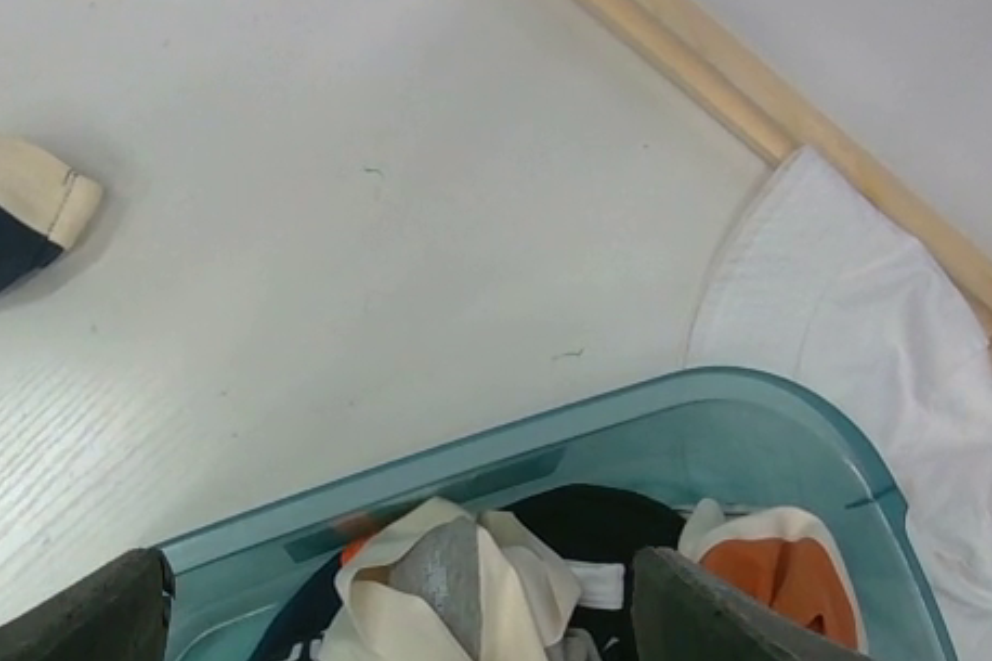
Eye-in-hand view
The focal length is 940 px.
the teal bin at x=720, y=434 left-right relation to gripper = right
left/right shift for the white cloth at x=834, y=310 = right by 212 millimeters
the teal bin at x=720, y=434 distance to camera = 406 millimeters
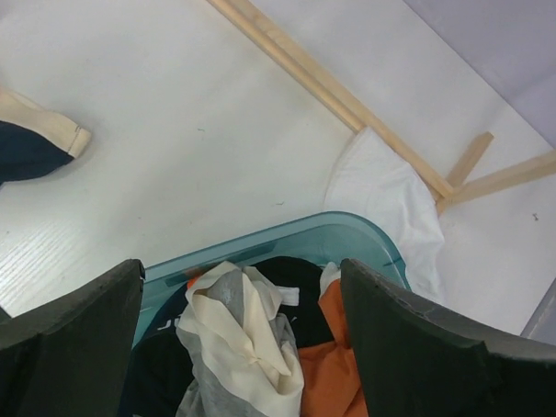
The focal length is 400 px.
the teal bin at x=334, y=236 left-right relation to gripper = right
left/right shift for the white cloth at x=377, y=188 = right by 172 millimeters
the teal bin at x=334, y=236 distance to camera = 446 millimeters
